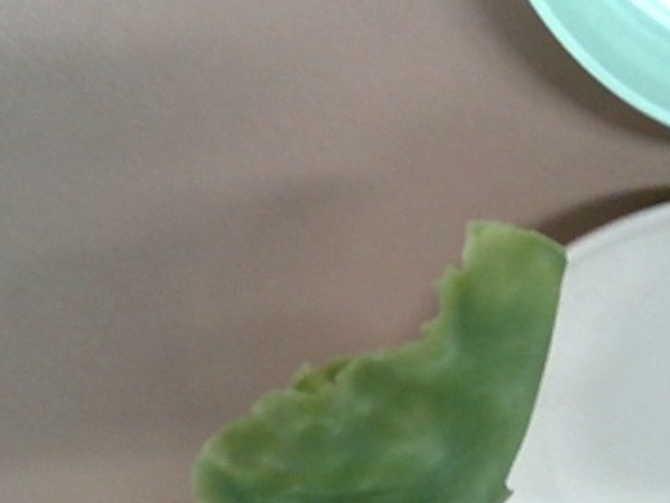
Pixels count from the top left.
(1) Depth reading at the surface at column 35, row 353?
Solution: 0.274 m
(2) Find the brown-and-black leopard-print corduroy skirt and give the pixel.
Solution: No brown-and-black leopard-print corduroy skirt in view, so I can't say.
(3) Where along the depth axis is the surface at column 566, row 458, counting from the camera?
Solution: 0.262 m
